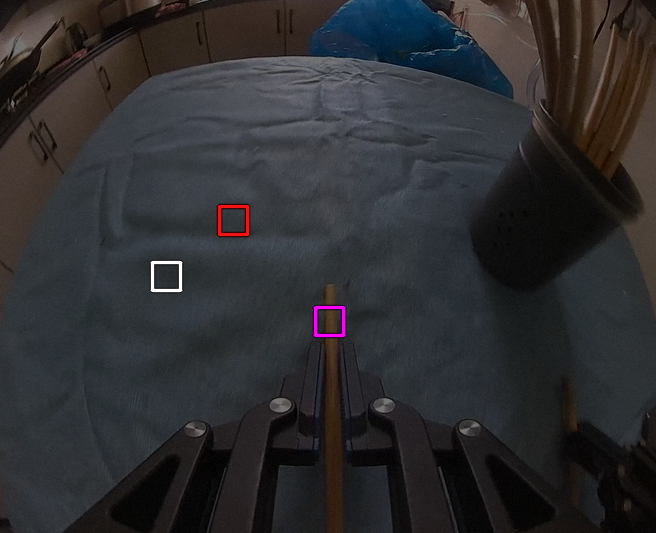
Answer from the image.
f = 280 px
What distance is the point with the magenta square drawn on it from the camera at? 0.129 m
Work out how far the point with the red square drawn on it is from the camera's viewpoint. 0.160 m
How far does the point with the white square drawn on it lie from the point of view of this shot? 0.139 m
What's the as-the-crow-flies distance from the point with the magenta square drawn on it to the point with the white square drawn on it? 0.096 m
